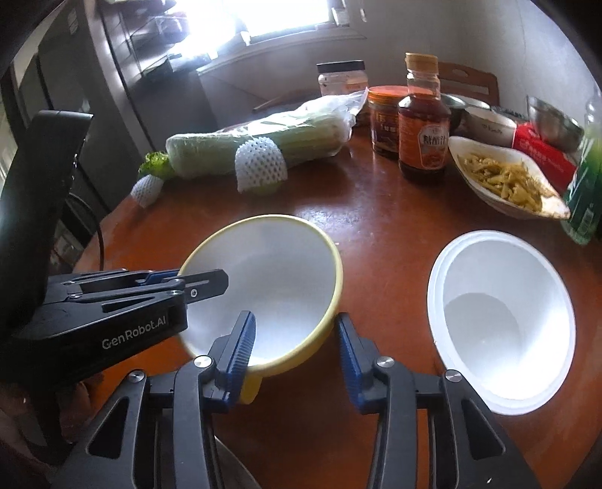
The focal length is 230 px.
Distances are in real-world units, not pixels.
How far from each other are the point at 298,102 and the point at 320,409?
1271 millimetres

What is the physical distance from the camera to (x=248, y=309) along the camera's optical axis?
0.16 metres

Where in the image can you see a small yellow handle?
(250, 388)

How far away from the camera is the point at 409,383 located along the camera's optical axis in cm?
6.4

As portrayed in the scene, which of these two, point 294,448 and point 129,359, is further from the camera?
point 129,359

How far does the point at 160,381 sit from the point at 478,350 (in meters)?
0.18

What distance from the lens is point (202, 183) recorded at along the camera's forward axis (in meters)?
0.35

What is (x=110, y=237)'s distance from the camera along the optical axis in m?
0.33

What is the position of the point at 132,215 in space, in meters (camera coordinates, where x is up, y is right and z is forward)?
(0.081, -0.316, 0.358)

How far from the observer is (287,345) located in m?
0.14

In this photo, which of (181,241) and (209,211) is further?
(209,211)

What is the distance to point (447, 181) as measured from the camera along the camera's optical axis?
9.10 inches

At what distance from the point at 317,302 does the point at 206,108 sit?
4.434 ft

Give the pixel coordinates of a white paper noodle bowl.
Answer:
[504, 316]

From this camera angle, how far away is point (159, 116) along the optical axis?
2.371 ft

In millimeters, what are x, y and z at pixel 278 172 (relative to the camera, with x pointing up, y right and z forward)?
(94, -21, 243)

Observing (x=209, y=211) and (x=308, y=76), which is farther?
(x=308, y=76)

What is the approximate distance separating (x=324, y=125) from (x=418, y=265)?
0.632 feet

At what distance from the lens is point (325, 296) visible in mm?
145
